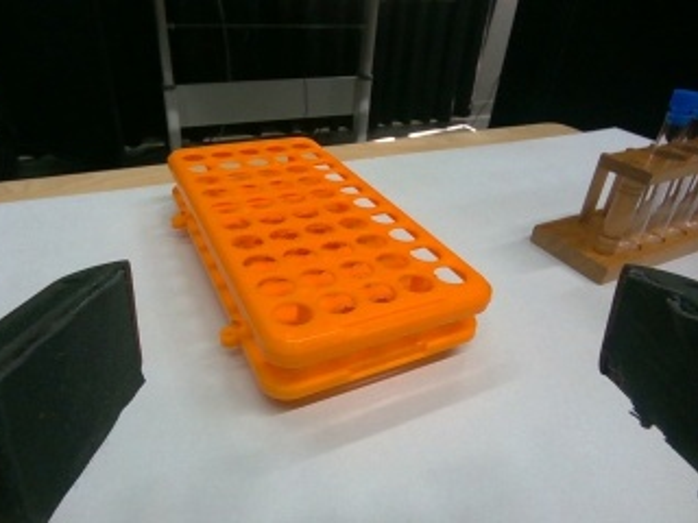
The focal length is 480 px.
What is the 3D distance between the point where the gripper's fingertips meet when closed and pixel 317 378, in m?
0.123

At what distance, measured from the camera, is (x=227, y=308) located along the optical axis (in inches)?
10.19

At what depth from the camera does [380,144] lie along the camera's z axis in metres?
0.617

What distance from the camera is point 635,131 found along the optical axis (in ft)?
3.967

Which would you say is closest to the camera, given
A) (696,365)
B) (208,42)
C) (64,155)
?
(696,365)

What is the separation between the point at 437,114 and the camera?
266.2cm

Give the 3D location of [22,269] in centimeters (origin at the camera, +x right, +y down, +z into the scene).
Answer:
(-21.9, 0.5, 30.5)

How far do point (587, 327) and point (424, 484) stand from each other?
0.539 ft

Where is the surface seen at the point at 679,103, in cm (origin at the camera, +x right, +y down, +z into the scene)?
(21.4, -10.3, 31.7)

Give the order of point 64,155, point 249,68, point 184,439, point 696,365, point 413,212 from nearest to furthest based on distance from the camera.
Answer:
point 696,365 < point 184,439 < point 413,212 < point 64,155 < point 249,68

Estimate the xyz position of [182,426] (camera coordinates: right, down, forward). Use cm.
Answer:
(-7.8, 7.7, 21.6)

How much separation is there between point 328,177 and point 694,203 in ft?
0.959

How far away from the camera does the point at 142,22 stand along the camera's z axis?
182.9 centimetres

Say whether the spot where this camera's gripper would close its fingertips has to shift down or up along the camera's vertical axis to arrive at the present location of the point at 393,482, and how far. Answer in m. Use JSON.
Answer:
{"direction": "down", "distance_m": 0.093}

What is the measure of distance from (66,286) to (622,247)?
38.4 cm

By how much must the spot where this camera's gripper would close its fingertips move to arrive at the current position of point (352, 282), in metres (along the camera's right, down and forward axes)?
(-0.003, 0.008, 0.131)

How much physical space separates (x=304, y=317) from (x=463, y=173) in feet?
1.108

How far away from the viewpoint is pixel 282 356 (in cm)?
20.2

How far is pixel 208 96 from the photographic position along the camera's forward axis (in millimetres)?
1675

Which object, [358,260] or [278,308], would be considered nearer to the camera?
[278,308]

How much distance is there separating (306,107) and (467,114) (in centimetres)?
124.6

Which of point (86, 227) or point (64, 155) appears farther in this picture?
point (64, 155)

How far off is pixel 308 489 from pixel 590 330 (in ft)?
0.671

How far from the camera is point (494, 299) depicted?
0.322 m

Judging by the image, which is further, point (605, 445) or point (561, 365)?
point (561, 365)

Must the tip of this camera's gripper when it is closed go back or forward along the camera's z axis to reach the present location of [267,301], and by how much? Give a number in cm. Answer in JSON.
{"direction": "forward", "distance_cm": 11.0}

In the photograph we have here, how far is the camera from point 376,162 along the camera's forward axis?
513 millimetres
